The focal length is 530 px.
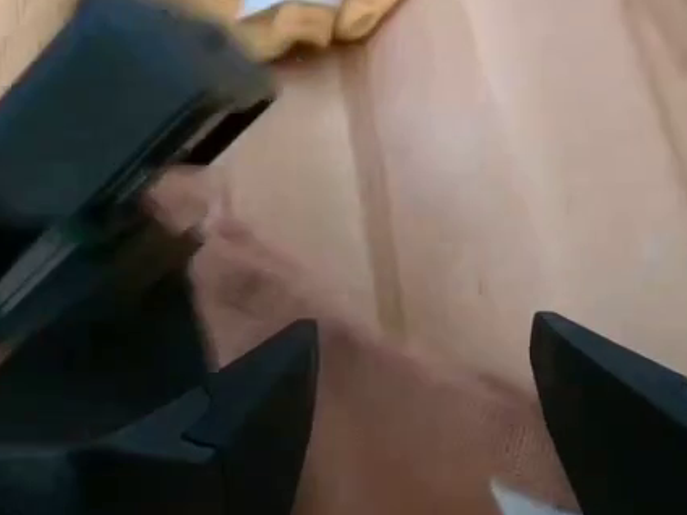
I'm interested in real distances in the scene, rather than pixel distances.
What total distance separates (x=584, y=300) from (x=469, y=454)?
4.5cm

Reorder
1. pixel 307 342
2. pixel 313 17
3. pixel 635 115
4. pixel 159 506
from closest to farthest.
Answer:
pixel 159 506, pixel 307 342, pixel 635 115, pixel 313 17

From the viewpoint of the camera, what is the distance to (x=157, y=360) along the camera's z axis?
114 mm

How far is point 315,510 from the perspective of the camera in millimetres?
128

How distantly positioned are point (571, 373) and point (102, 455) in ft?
0.239

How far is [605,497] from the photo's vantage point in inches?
3.01

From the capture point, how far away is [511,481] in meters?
0.114

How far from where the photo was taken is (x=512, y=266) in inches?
5.14

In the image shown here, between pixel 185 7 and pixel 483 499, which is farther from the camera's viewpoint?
pixel 185 7

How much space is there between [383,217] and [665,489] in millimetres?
103

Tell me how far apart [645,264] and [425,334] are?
0.055 metres

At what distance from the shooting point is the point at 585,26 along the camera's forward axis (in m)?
0.143

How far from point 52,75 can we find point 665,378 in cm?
9.4

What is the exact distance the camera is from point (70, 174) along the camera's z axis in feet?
0.234

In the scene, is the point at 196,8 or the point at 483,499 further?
the point at 196,8

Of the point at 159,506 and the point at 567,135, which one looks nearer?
the point at 159,506

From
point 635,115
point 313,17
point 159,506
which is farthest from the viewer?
point 313,17

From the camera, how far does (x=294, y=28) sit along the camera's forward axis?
17.2cm

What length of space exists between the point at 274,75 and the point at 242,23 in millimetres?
21

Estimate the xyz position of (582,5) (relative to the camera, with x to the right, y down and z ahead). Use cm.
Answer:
(6.9, -7.3, 14.6)

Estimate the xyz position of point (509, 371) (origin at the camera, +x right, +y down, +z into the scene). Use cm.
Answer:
(4.0, 2.7, 12.2)

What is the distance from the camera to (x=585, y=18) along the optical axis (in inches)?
5.67

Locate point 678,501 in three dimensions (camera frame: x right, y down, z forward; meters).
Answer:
(0.040, 0.030, 0.060)
